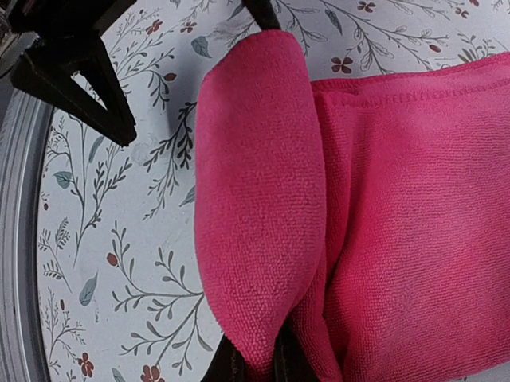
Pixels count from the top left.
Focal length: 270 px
> Which way should I jog the tool to line it up with the pink towel at (353,219), left or right?
right
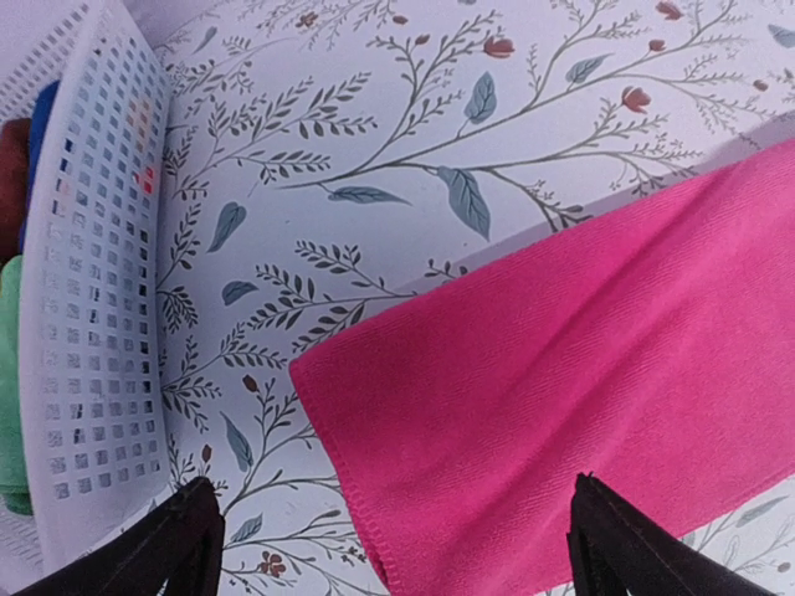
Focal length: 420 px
> Which way should I jog the tool to line it up with the hot pink towel at (622,350), left or right?
right
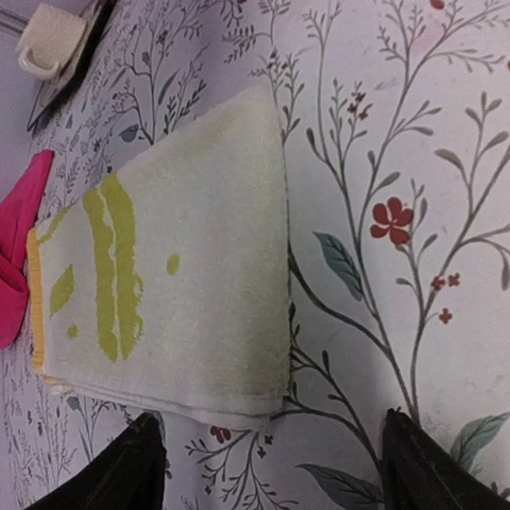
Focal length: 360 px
> Which way should I jog the tool to line it up with the towel at (160,296), left or right?
left
